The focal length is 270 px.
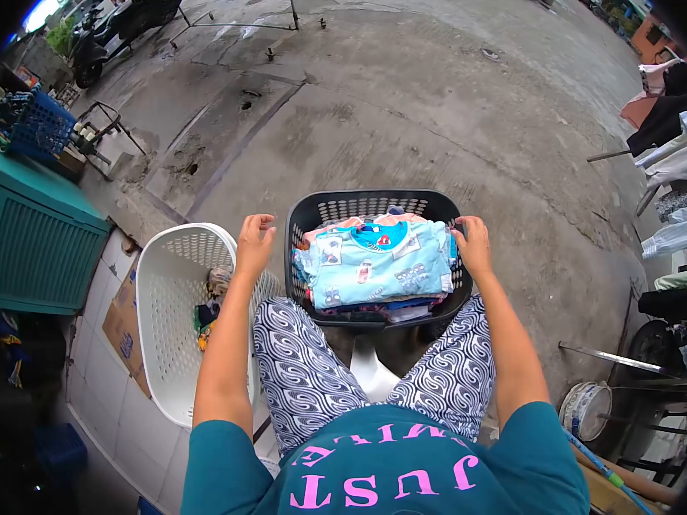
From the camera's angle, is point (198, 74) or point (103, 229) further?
point (198, 74)

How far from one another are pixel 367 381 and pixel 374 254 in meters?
0.276

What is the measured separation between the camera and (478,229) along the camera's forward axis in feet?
1.488

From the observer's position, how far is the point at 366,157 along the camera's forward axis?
3.613 feet

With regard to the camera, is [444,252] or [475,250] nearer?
[475,250]

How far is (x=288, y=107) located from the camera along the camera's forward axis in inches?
46.96

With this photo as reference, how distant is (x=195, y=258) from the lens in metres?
0.663

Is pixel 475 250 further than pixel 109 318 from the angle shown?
No

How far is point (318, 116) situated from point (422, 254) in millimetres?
965

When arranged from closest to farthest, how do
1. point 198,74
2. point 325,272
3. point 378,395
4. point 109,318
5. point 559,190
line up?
point 378,395 → point 325,272 → point 109,318 → point 559,190 → point 198,74

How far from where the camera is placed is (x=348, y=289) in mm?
543

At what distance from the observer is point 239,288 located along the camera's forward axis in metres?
0.396

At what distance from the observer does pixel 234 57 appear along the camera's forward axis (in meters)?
1.379

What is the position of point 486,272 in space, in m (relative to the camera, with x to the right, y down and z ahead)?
(0.246, 0.025, 0.408)

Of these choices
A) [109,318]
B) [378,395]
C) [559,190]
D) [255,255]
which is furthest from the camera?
[559,190]

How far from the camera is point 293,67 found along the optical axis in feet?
4.247

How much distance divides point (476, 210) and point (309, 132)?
0.840 meters

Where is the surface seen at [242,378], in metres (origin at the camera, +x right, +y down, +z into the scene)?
(-0.145, 0.172, 0.329)

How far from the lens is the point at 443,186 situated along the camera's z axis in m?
1.057

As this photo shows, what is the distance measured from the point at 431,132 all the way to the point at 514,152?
1.576ft

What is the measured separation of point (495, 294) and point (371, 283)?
25.2 cm

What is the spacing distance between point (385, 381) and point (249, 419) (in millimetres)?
313

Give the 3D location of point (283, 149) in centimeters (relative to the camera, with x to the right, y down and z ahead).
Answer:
(-26.9, -49.3, 110.9)
